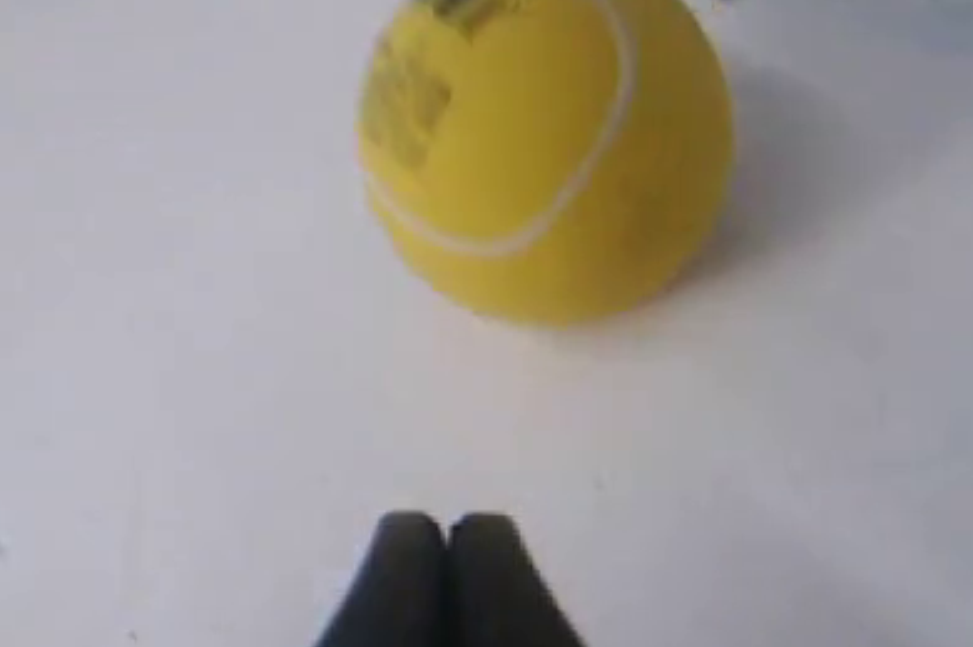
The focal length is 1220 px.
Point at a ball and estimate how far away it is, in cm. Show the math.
Location: (546, 108)
Endpoints: (359, 131), (730, 131)
Size in pixels = 730 - 359 = 371 px
Real size ≈ 5.7 cm
Depth = focal length · real size / size in pixels = 1220 · 5.7 / 371 = 18.7 cm
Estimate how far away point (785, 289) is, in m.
0.193
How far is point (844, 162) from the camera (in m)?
0.204
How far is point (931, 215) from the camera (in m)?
0.190
